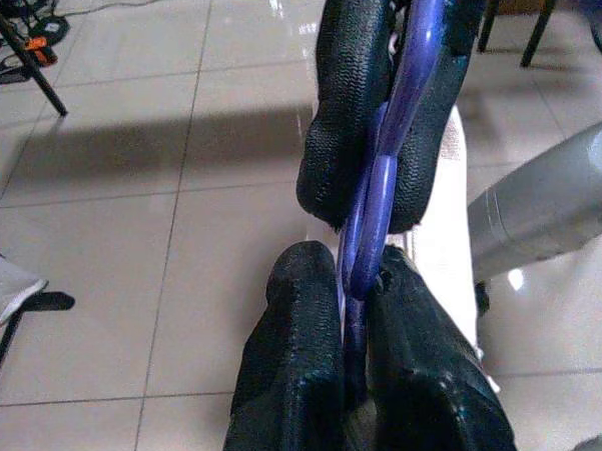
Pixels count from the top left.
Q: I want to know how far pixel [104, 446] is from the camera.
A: 81.0 centimeters.
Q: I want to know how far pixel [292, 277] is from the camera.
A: 7.4 centimeters.
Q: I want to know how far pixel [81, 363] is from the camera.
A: 89.3 centimeters.
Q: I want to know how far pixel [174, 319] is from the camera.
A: 92.6 centimeters.
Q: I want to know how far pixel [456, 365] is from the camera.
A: 6.0 centimeters.
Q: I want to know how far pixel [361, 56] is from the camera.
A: 8.7 centimeters.
